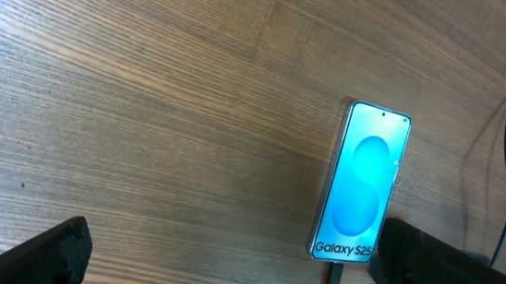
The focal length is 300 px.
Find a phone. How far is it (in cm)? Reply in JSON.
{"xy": [377, 126], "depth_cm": 26.6}
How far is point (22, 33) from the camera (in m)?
0.181
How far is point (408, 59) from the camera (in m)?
0.279
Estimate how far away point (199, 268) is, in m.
0.240
